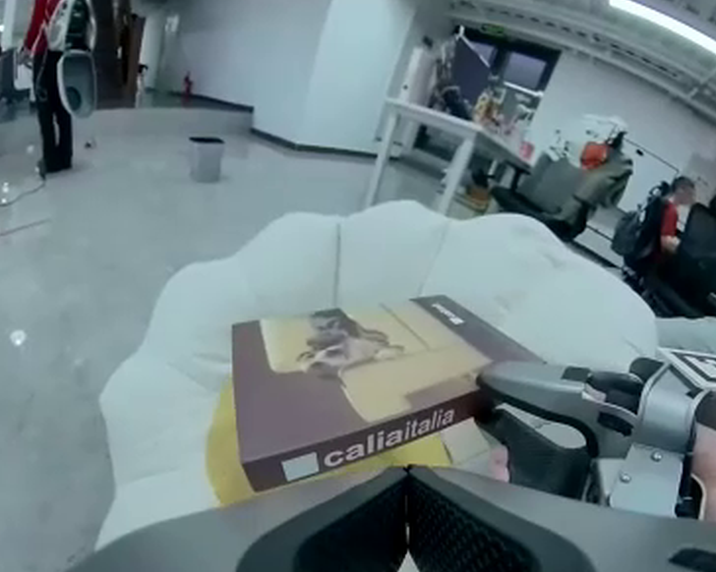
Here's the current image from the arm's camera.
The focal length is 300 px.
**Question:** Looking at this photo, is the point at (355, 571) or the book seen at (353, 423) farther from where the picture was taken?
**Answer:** book seen at (353, 423)

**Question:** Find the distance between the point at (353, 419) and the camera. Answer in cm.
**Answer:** 16

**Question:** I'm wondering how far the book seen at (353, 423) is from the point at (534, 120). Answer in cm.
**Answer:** 505

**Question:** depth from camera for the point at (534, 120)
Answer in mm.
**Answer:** 3684

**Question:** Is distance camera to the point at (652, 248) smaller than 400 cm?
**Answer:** Yes

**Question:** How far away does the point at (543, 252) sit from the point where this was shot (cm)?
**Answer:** 43

